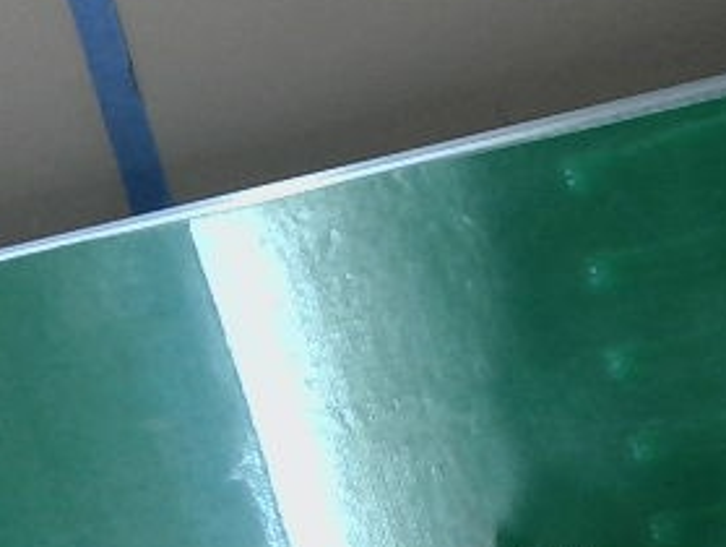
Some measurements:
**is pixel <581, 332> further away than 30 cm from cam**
no

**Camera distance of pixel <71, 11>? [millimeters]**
approx. 272 mm

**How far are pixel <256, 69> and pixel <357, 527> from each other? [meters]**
approx. 0.108 m

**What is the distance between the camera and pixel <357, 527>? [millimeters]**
approx. 201 mm

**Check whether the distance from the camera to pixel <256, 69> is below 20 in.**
yes

